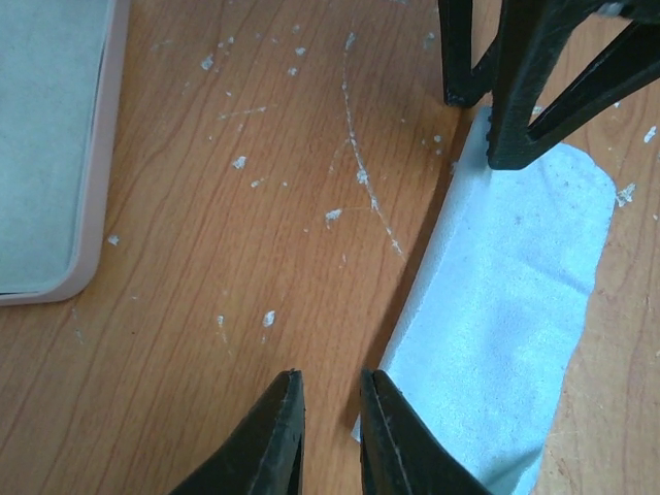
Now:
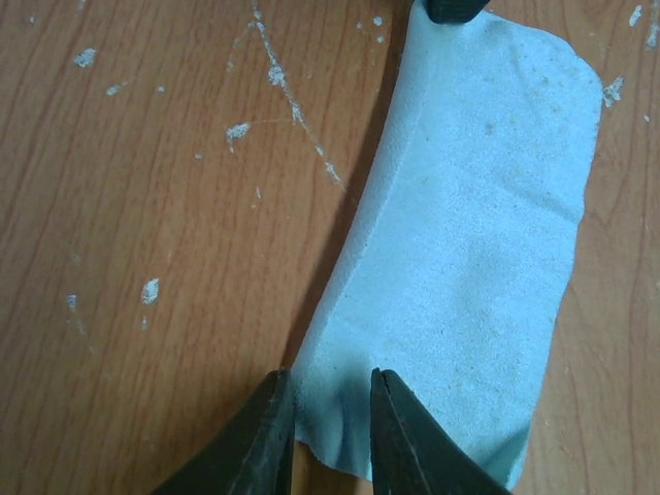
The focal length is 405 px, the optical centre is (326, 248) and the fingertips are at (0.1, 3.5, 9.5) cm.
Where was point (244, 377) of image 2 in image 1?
[325, 384]
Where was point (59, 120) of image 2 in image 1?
[221, 202]
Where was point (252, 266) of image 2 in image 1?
[336, 308]
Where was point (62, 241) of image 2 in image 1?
[217, 281]
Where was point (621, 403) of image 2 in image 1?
[616, 445]
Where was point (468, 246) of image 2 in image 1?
[497, 307]
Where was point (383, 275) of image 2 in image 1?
[433, 325]
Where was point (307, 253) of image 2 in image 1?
[375, 302]
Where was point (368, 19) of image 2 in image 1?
[430, 137]
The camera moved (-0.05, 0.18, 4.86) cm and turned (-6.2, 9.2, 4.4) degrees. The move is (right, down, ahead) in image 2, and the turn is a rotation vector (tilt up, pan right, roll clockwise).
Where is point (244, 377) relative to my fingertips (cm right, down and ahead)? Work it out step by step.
Same point in image 1: (325, 384)
Lens distortion: small
Corrected for the turn = (325, 384) rotated by (6.2, -9.2, -4.4) degrees = (269, 340)
Shift in y = 340 - 377 = -37 px
Pixels from centre = 340 - 248 = 92 px
Depth = (focal length × move down - pixels from centre × move ahead) / shift = (405 × 0.18 - 92 × 4.86) / (-37) = (72.9 - 447.12) / (-37) = -374.22 / (-37) = 10.1 cm
Right of the camera = (x - centre x) × depth / focal length = (244 - 326) × 10.1 / 405 = -2.0 cm
Down from the camera = (y - centre y) × depth / focal length = (377 - 248) × 10.1 / 405 = 3.2 cm
From the fingertips = (right, down, depth) - fingertips = (-2.0, 3.2, 10.1) - (0.1, 3.5, 9.5) = (-2.1, -0.3, 0.6) cm
Between the fingers? maybe
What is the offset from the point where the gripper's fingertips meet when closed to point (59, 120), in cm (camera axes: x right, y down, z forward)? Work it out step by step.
Same point in image 1: (221, 202)
Lens distortion: small
Corrected for the turn = (221, 202) rotated by (6.2, -9.2, -4.4) degrees = (140, 164)
Shift in x = 140 - 59 = 81 px
Pixels from centre = 140 - 326 = -186 px
Depth = (focal length × move right - pixels from centre × move ahead) / shift = (405 × (-0.05) - (-186) × 4.86) / 81 = (-20.25 - (-903.96)) / 81 = 883.71 / 81 = 10.9 cm
Right of the camera = (x - centre x) × depth / focal length = (59 - 326) × 10.9 / 405 = -7.2 cm
Down from the camera = (y - centre y) × depth / focal length = (120 - 248) × 10.9 / 405 = -3.4 cm
From the fingertips = (right, down, depth) - fingertips = (-7.2, -3.4, 10.9) - (0.1, 3.5, 9.5) = (-7.3, -6.9, 1.4) cm
Between the fingers? no
